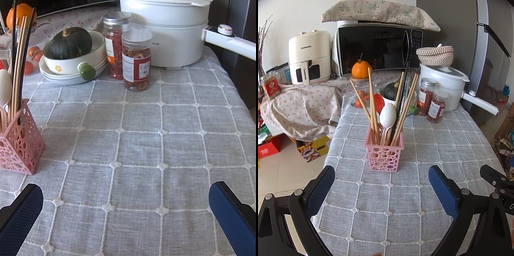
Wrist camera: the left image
How far does the cloth near (140, 158) lie from the point of view of this shot (cm)? -> 29.8 cm.
How far does the white electric pot near (166, 25) lie from the point of view of this shot (cm)? -> 36.1 cm.
How far does the holder near (12, 142) lie from the point of view of this shot (cm)? -> 22.6 cm.
How far does point (157, 44) lie from the point of view of this shot (cm)? -> 39.7 cm.
How far does the dark squash near (73, 52) lie from the point of view of this shot (cm)? -> 38.1 cm.
